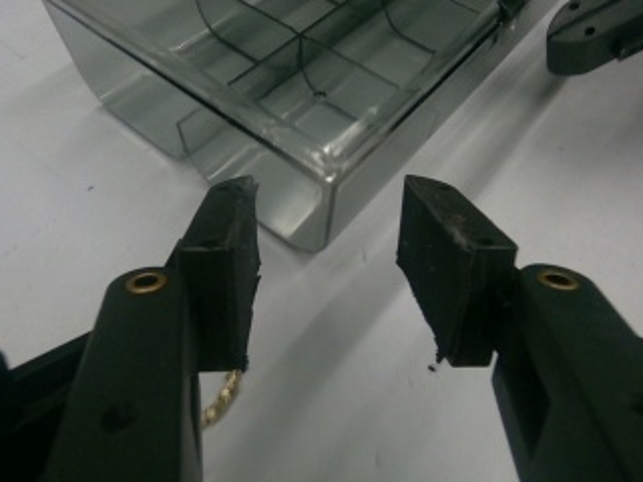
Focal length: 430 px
The difference in camera distance, the point at (463, 191) minus the point at (27, 239), is 24 mm.
Looking through the camera, the point at (483, 456) is about 119 mm away.
The extra depth of the point at (284, 21) over the point at (111, 219) is 64 mm.
The actual distance between the point at (463, 191) and the point at (483, 456) is close to 91 mm.
Measured from the camera, the point at (523, 119) is 188 mm away.
In camera coordinates, the point at (149, 165) has a depth of 161 mm.
